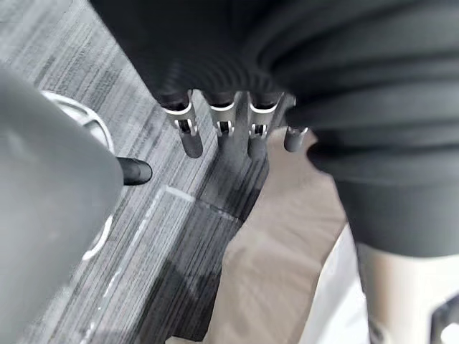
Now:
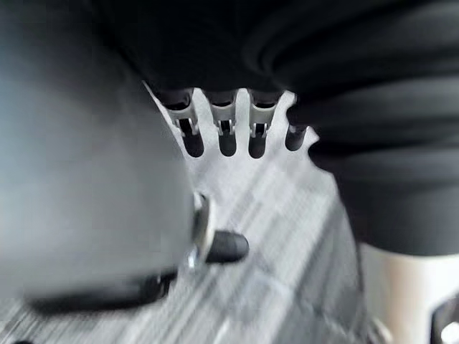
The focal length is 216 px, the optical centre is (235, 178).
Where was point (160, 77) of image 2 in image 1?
on the gripper
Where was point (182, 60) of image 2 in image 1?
on the gripper
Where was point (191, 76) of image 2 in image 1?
on the gripper
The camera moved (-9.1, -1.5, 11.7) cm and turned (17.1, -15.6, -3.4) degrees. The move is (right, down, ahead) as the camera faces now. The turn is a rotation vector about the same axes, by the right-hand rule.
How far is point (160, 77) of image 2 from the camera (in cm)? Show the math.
Match in image 1: it moves with the camera, so can't triangulate
Depth ≈ 8.4 cm
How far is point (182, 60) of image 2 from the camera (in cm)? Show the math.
Match in image 1: it moves with the camera, so can't triangulate
Depth ≈ 7.3 cm
